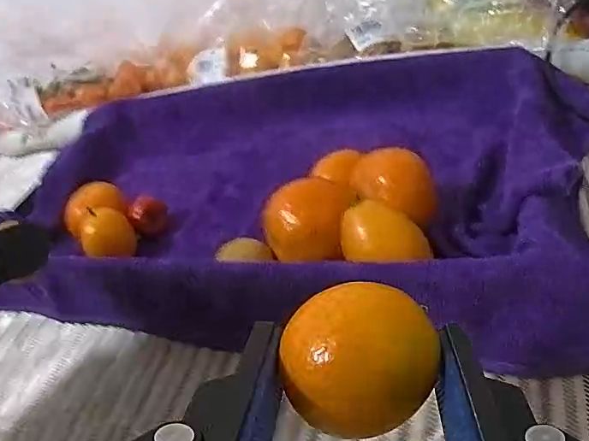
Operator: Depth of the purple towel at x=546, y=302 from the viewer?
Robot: Approx. 16.2cm
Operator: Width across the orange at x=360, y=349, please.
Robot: Approx. 3.4cm
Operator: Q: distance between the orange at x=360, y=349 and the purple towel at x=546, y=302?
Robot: Approx. 8.6cm
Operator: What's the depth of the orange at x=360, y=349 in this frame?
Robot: Approx. 10.0cm
